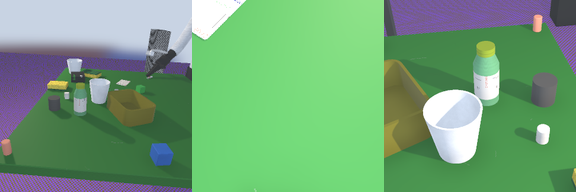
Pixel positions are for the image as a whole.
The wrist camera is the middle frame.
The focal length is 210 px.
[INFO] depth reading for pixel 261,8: 7.3 in.
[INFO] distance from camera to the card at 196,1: 7.7 in.
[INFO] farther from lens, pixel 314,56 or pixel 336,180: Pixel 314,56.
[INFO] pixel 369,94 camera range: 5.6 in.
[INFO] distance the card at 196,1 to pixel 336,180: 7.3 in.
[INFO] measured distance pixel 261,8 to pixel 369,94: 4.4 in.
